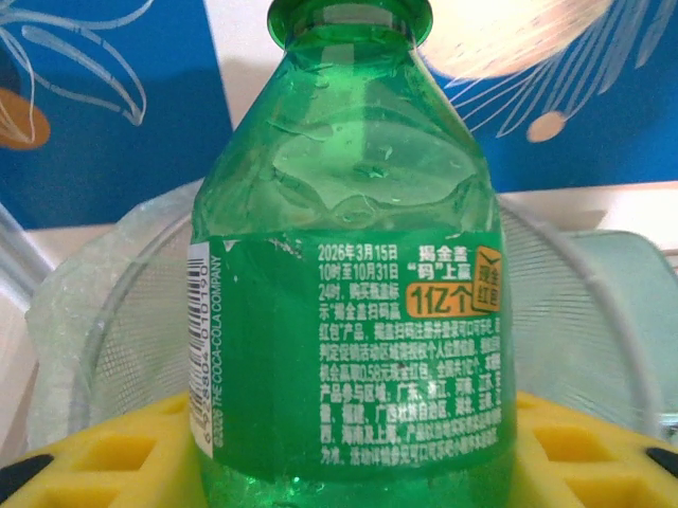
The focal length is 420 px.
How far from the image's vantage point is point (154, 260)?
23.3cm

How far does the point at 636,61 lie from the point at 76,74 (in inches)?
19.29

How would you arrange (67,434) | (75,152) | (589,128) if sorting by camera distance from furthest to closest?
(589,128), (75,152), (67,434)

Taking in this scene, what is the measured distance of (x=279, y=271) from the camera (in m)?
0.054

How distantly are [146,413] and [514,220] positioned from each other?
22.7 centimetres

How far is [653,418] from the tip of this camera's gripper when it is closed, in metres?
0.154

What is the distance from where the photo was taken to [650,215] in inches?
21.38

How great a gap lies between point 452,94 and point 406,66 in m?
0.352

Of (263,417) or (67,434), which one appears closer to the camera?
(263,417)

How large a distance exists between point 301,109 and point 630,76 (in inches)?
17.88

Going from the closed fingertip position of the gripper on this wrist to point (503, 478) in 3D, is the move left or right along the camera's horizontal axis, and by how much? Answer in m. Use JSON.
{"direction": "right", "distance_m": 0.024}

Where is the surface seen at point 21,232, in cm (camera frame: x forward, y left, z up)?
(44.9, 34.7, 2.3)

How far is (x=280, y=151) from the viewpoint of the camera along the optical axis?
0.199 feet

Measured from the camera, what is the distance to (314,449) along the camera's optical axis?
2.02 inches

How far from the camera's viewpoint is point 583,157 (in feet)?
1.506

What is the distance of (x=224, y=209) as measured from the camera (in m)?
0.060

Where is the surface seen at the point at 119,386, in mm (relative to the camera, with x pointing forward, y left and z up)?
(206, 110, -67)

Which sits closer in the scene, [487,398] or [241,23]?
[487,398]

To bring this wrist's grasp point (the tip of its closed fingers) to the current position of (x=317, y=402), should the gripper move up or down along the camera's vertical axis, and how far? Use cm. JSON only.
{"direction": "up", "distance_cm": 1.6}

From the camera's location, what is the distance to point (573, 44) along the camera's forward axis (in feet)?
1.187

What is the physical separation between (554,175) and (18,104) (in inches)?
21.06

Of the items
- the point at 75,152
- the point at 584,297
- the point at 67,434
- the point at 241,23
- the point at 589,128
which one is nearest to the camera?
the point at 67,434

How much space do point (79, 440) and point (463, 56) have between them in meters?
0.386

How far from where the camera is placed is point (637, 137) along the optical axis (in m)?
0.444

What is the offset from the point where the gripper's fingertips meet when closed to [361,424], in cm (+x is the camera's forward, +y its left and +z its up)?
(-4.3, -0.1, 1.4)

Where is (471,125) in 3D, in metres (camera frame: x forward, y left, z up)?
(0.415, -0.132, 0.128)
